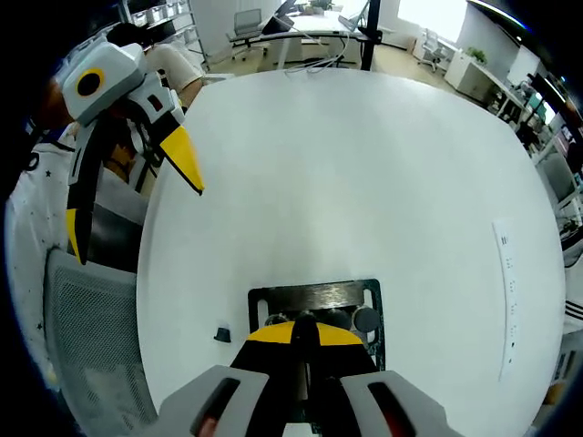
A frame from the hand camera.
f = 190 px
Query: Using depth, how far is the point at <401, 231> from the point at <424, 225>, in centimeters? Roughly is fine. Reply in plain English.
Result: It's about 4 centimetres.
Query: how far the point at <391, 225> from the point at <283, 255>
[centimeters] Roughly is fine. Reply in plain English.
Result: Roughly 13 centimetres.
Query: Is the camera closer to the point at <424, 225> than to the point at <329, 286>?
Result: No.
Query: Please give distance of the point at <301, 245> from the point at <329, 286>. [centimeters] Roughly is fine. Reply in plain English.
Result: Somewhere around 7 centimetres.
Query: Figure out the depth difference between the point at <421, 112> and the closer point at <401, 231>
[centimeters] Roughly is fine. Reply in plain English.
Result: The gap is 9 centimetres.
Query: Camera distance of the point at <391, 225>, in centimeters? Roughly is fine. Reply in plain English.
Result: Looks like 22 centimetres.
